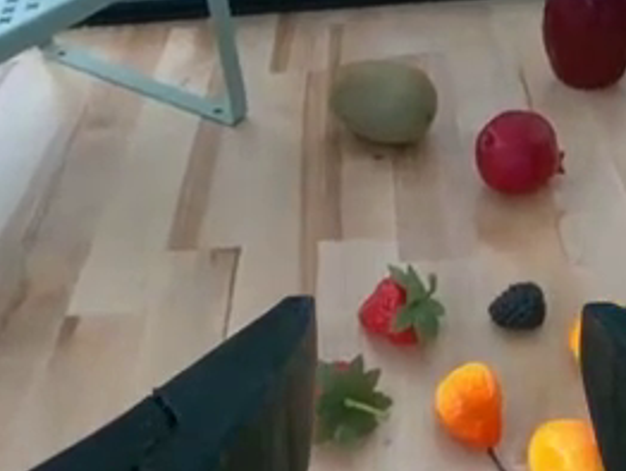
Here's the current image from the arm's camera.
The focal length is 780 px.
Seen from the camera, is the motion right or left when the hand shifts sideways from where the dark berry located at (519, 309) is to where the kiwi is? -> Left
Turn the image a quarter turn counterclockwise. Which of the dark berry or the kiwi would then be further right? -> The dark berry
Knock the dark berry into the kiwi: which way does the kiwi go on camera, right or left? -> Left
